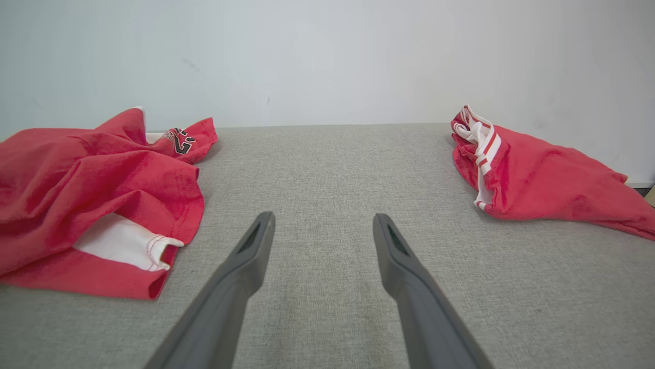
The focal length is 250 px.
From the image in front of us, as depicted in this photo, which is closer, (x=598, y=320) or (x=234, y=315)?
(x=234, y=315)

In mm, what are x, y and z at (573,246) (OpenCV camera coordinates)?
(203, 52, 199)

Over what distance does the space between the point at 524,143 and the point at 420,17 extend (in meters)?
0.384

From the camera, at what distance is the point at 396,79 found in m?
0.573

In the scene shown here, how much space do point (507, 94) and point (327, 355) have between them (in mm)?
705

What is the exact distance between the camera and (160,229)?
0.194 meters

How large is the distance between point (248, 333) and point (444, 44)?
0.627 metres

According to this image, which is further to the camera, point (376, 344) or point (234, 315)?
point (376, 344)

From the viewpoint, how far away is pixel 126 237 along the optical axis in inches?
7.05

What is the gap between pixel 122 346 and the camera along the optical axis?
0.458 feet

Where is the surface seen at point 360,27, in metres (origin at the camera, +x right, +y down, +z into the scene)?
(0.071, -0.321, 0.519)

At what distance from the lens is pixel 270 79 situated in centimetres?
56.7

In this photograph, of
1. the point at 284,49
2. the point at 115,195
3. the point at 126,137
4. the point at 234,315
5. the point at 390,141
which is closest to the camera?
the point at 234,315

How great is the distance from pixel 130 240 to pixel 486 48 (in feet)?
2.291

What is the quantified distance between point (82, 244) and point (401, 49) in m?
0.598

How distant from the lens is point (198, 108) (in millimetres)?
595

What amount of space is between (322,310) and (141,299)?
0.116 m

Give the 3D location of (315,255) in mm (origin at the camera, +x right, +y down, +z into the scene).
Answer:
(-7, 53, 186)

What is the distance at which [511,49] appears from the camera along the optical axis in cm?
54.6

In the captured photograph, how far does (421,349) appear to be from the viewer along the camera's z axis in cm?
6.3

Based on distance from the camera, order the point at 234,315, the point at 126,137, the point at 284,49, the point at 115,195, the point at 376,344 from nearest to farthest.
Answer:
the point at 234,315 < the point at 376,344 < the point at 115,195 < the point at 126,137 < the point at 284,49

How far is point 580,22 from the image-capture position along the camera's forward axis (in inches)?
20.29

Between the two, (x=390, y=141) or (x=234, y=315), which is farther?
(x=390, y=141)
